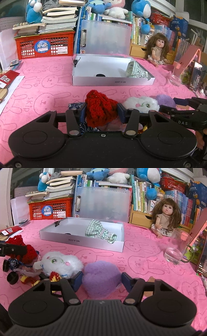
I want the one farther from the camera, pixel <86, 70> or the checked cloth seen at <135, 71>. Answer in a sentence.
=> Pixel <86, 70> is farther.
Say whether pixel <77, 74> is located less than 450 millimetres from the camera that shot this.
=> Yes.
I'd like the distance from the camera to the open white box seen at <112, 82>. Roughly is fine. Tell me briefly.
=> Approximately 308 millimetres.
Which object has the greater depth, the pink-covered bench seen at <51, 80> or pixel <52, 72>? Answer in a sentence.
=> That would be pixel <52, 72>.
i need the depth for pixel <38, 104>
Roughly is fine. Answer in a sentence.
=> It's about 204 millimetres away.
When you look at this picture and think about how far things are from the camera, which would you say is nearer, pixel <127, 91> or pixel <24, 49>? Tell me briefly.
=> Pixel <127, 91>.
